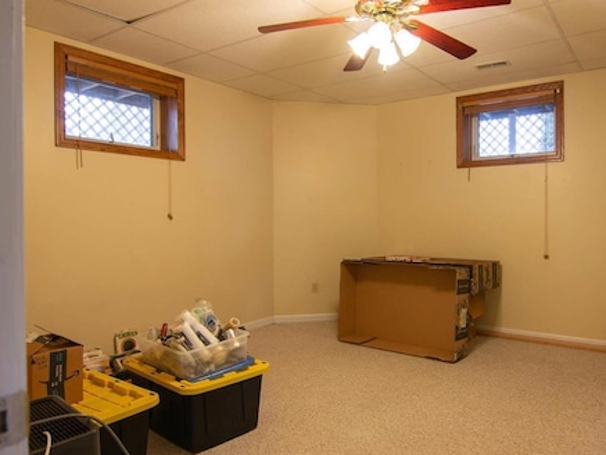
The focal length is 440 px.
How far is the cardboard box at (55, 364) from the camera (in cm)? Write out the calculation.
Endpoints: (55, 333), (55, 395)
Real size: about 28.8 cm
Size in the image = 395 - 333 = 62 px
Depth = focal length * real size / size in the image = 440 * 28.8 / 62 = 204.4 cm
